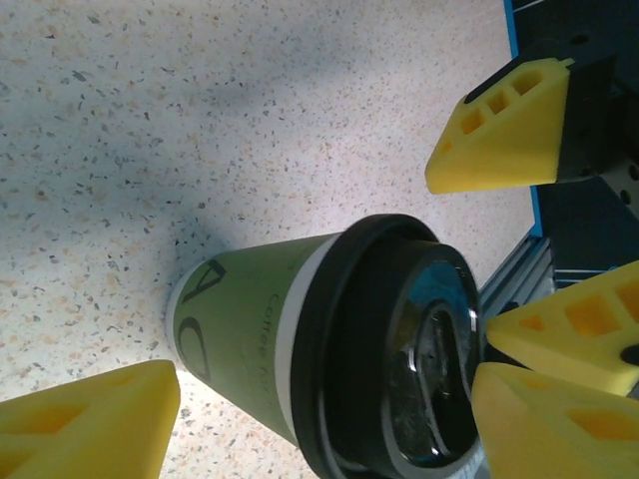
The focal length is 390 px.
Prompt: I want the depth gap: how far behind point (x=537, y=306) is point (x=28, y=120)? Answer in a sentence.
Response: My estimate is 1.4 inches.

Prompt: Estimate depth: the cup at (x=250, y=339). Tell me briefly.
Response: Roughly 4.6 inches.

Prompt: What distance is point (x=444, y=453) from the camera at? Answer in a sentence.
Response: It's roughly 4.5 inches from the lens.

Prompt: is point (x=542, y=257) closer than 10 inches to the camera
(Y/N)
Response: N

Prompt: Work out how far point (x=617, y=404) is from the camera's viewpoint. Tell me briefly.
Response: Close to 2.7 inches.

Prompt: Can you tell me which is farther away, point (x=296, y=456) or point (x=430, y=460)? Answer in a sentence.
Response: It's point (x=296, y=456).

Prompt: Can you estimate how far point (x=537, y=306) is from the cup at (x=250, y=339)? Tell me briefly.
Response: 3.3 inches

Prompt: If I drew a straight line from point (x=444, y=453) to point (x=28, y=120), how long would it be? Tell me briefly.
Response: Just about 7.3 inches.

